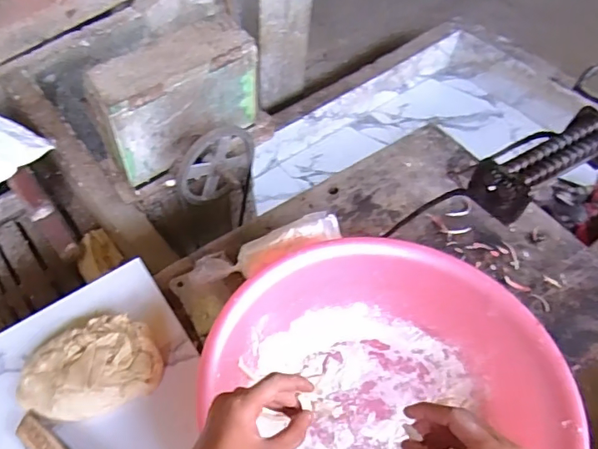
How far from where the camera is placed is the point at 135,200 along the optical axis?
1.104 metres

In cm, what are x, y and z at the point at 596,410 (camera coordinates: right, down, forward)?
(92.1, 58.9, 171.0)

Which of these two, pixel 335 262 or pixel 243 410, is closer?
pixel 243 410

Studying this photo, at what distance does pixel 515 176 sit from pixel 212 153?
0.667 m

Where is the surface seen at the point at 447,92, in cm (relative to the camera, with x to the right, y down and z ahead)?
(64.2, -58.2, 241.2)

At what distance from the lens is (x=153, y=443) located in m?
0.656

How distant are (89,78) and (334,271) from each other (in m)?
0.638

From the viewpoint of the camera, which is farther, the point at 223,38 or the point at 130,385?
the point at 223,38

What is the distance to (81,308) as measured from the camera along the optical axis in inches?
28.64

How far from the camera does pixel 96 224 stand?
1271 mm

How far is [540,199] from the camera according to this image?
1.960 m

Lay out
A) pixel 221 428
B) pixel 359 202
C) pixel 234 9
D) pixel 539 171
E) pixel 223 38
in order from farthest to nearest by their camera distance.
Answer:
pixel 234 9
pixel 223 38
pixel 359 202
pixel 539 171
pixel 221 428

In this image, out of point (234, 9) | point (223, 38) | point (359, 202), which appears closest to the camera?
point (359, 202)

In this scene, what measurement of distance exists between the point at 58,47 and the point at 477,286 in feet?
4.849

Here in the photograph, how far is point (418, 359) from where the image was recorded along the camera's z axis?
736mm

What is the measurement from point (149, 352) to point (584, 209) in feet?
5.692

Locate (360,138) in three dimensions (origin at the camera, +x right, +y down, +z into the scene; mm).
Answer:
(242, -352, 2167)

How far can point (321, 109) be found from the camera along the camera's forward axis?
204.8 centimetres

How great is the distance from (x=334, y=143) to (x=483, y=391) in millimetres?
1544

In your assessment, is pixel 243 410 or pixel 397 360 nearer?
pixel 243 410

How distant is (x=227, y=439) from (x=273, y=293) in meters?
0.295

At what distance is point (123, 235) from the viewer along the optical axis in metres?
1.104

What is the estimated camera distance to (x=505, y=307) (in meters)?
0.675
